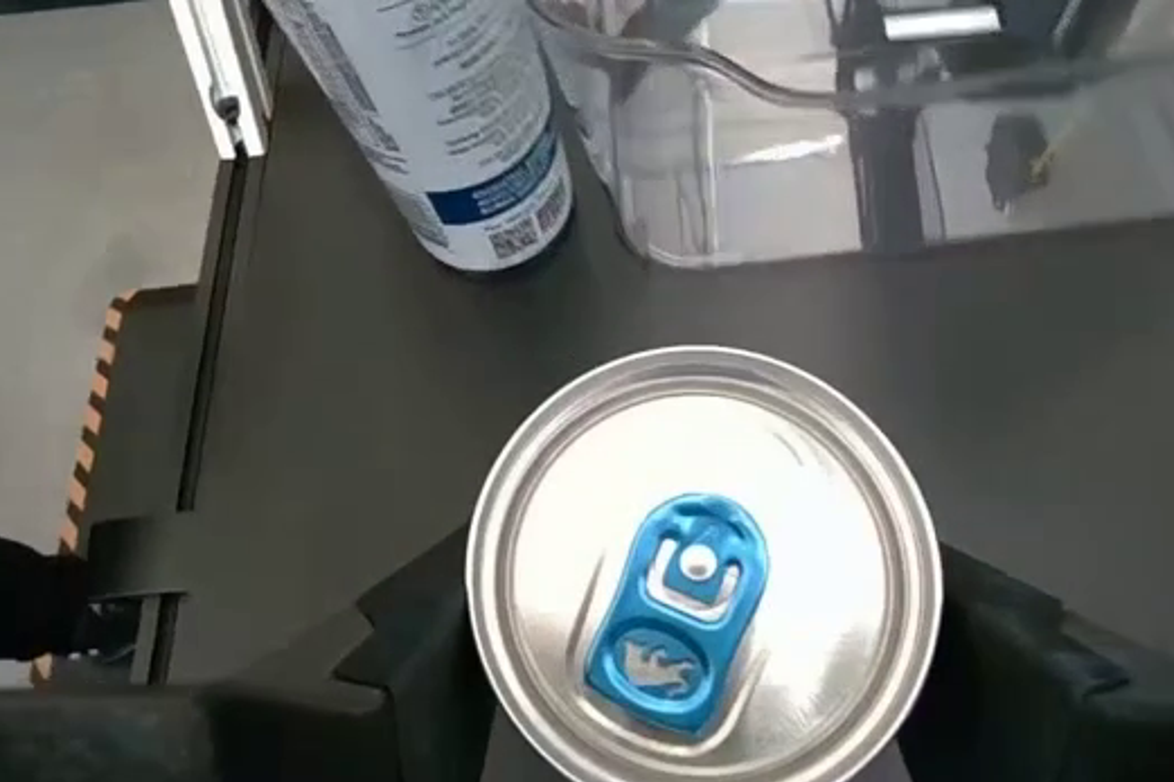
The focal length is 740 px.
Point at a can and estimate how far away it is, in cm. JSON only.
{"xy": [427, 68], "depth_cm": 16.3}
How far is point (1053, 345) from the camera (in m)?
0.21
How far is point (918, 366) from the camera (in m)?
0.22
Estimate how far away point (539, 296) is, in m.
0.24
